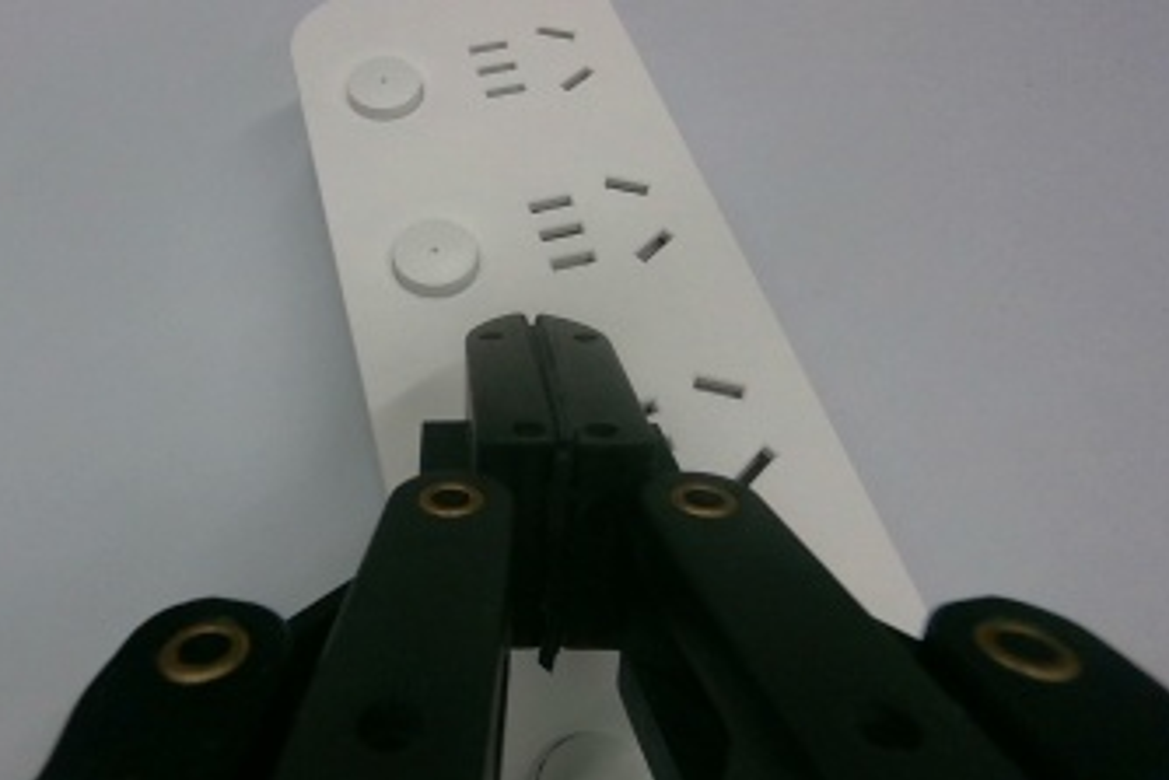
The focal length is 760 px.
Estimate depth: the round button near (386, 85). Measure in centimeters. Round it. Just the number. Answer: 15
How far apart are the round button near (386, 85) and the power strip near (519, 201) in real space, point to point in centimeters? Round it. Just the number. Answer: 4
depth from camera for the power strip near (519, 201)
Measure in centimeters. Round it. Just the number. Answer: 14
